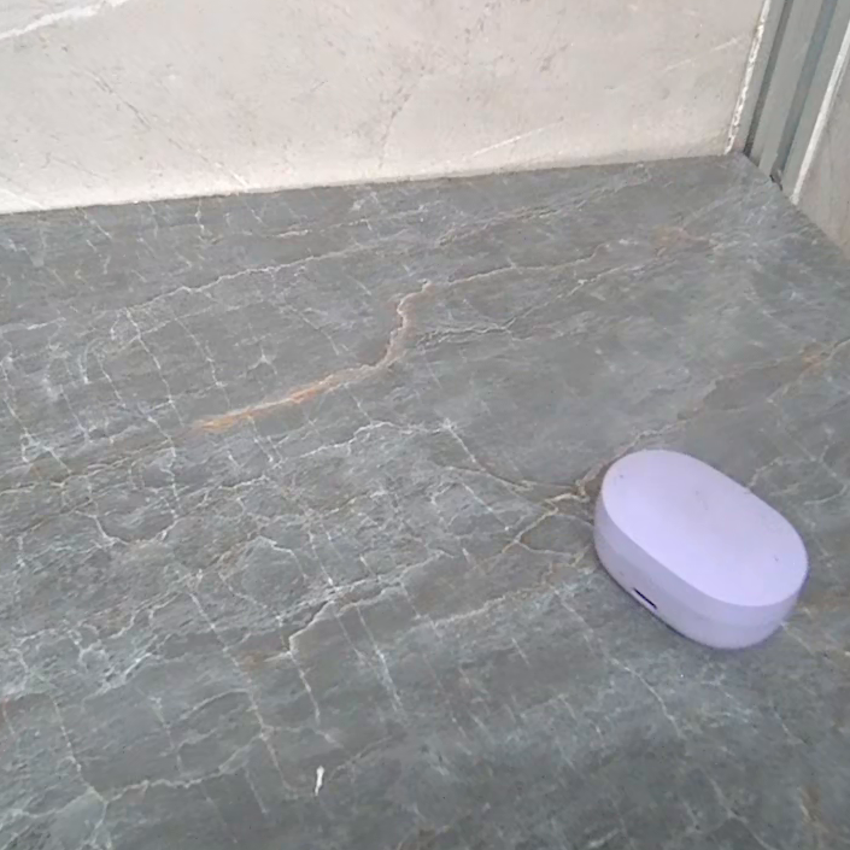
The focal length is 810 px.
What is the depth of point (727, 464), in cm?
28.0
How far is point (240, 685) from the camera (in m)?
0.221
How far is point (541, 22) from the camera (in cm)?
42.3
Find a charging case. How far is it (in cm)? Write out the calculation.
Location: (699, 550)
Opposite edges: (651, 612), (736, 484)
Apparent size = √((736 − 651)² + (612 − 484)²) = 154 px
Physical size ≈ 4.3 cm
Depth = focal length × physical size / apparent size = 810 × 4.3 / 154 = 22.6 cm
